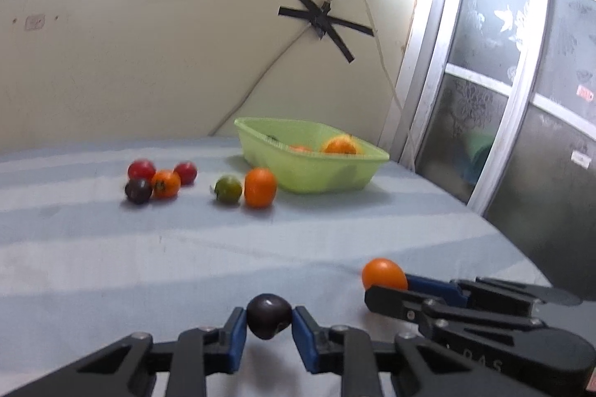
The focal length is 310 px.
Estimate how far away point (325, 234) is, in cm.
27.9
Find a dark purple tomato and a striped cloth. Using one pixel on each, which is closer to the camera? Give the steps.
Dark purple tomato: at (268, 322), depth ≈ 14.4 cm
Striped cloth: at (60, 256), depth ≈ 18.7 cm
Compare the depths: 14.4 < 18.7
Closer: dark purple tomato
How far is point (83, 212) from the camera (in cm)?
23.8
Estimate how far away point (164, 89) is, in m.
0.433
